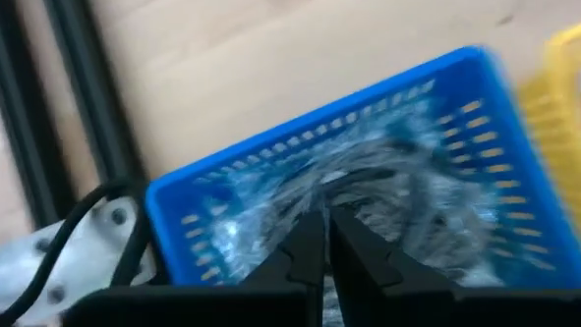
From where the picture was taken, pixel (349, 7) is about 18.4 cm away.
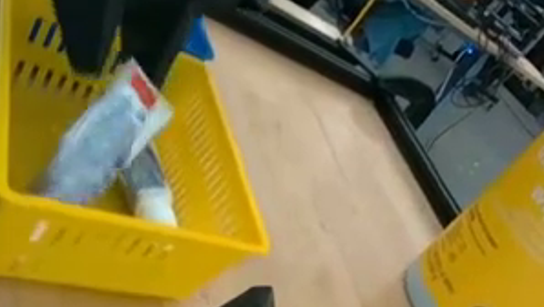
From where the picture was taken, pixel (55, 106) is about 34.6 cm away.
